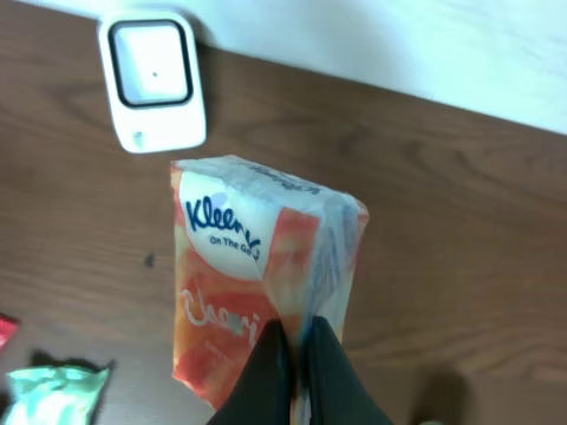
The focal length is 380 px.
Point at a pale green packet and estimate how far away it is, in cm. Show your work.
Location: (54, 391)
Endpoints: (12, 395), (98, 395)
Size in the image = 98 − 12 = 86 px
Actual size ≈ 7.3 cm
Depth = focal length × actual size ÷ size in the image = 380 × 7.3 ÷ 86 = 32.3 cm
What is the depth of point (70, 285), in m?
0.39
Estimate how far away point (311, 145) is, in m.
0.48
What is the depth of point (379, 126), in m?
0.51
